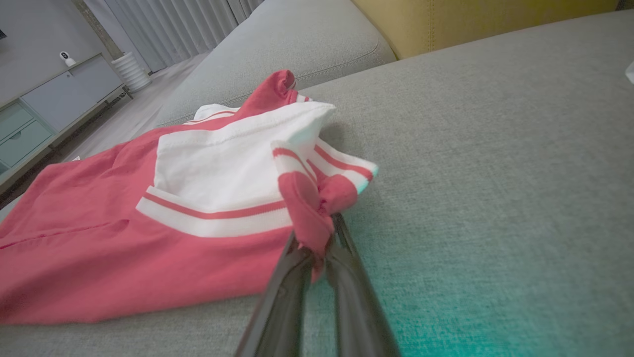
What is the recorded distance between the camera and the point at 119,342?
11.8 centimetres

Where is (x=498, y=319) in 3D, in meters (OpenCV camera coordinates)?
(0.062, 0.041, 0.081)

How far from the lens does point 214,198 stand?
0.467ft

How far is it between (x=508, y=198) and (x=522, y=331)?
57mm

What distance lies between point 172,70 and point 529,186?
152.76 inches

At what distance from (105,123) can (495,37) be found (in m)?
2.941

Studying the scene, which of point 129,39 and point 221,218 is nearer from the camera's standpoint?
point 221,218

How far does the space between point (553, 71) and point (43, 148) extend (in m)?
2.736

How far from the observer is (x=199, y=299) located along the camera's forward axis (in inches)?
4.41

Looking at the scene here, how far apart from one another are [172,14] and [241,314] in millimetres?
4075

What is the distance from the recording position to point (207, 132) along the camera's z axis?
0.174 metres

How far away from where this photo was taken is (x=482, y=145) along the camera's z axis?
13.3cm

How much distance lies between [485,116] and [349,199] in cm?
11.7

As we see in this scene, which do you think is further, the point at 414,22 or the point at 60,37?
the point at 60,37

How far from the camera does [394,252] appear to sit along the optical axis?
10.7cm

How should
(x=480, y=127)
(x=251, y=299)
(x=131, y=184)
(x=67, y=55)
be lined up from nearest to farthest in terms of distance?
(x=251, y=299) → (x=480, y=127) → (x=131, y=184) → (x=67, y=55)

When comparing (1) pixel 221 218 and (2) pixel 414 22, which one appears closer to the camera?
(1) pixel 221 218

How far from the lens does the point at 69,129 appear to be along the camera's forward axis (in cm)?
195.6

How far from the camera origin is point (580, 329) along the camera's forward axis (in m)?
0.073

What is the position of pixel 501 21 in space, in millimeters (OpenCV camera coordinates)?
(256, -247, 326)

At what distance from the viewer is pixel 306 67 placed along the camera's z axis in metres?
0.454

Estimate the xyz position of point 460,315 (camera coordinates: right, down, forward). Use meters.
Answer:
(0.051, 0.041, 0.085)

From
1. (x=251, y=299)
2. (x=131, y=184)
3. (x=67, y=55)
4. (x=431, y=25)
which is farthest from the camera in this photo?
(x=67, y=55)
